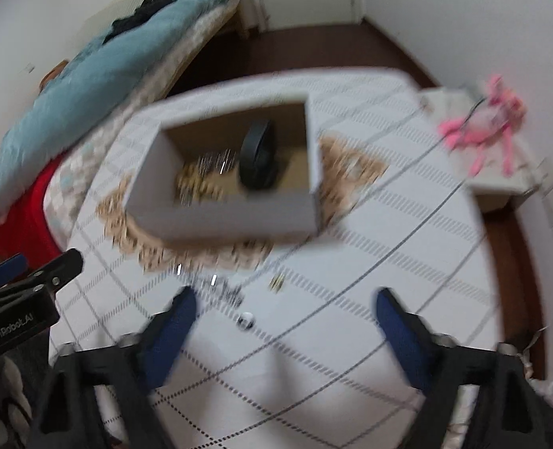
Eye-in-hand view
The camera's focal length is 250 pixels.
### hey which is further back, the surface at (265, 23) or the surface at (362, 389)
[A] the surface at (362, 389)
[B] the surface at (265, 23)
B

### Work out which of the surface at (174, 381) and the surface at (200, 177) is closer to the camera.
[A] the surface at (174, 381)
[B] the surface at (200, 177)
A

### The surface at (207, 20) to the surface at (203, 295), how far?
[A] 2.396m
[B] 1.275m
B

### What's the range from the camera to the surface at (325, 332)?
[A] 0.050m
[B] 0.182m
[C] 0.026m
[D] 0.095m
B

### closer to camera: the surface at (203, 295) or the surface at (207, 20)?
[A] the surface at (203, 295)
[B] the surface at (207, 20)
A

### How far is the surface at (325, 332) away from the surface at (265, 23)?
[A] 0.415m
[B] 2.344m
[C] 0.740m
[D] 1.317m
B

